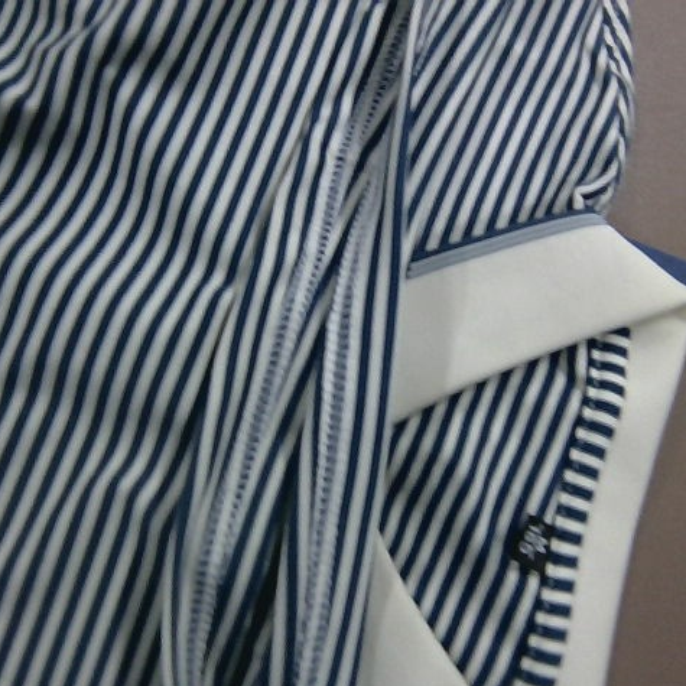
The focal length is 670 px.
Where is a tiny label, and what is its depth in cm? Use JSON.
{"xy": [530, 540], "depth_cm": 19.4}
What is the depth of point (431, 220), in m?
0.205
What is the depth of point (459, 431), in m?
0.195
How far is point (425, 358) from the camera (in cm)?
19.4
